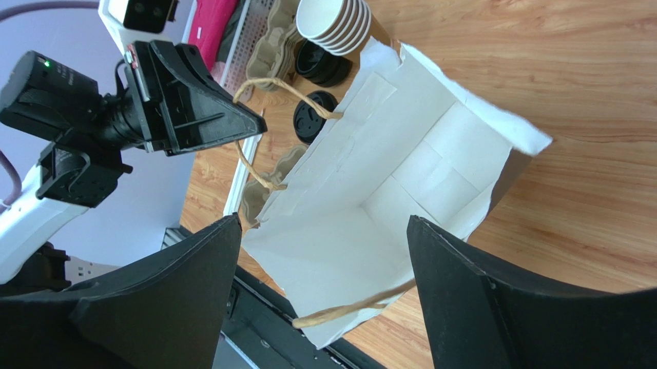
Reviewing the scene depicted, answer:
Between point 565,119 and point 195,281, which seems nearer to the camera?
point 195,281

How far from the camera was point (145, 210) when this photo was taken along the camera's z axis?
959 millimetres

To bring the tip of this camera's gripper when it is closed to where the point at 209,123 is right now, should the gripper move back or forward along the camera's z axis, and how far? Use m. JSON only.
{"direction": "forward", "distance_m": 0.146}

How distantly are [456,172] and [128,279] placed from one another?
418 mm

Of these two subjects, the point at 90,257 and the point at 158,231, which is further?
the point at 158,231

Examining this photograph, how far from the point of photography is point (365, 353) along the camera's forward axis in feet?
1.707

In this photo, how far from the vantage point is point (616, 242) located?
346 mm

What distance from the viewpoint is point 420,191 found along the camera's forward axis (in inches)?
17.99

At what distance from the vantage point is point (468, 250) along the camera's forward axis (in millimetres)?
99

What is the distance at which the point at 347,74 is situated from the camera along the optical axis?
24.19 inches

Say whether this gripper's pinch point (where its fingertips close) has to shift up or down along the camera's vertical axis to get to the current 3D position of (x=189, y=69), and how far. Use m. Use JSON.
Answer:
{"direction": "up", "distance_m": 0.123}

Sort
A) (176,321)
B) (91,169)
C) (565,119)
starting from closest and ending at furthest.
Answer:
(176,321) < (91,169) < (565,119)

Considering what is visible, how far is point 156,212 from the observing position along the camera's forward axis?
98.3 centimetres

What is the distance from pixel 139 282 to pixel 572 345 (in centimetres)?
8.6

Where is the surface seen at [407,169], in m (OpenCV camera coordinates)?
(0.118, -0.020, 0.468)

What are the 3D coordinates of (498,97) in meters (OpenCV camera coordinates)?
(0.233, -0.116, 0.441)

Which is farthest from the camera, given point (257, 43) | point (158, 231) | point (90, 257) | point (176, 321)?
point (158, 231)

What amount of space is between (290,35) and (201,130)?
1.418ft

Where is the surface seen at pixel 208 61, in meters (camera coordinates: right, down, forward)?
(-0.248, -0.262, 0.705)

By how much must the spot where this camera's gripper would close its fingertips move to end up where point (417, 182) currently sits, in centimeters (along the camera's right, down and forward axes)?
(13.0, -1.9, 31.0)

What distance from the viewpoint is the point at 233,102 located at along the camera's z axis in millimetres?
287

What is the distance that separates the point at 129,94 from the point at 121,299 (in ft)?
0.994

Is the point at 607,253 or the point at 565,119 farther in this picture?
the point at 565,119

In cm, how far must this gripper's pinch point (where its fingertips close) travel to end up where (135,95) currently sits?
23.6

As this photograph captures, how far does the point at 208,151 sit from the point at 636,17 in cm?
86.4

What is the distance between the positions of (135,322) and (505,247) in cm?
43.8

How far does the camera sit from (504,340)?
0.068m
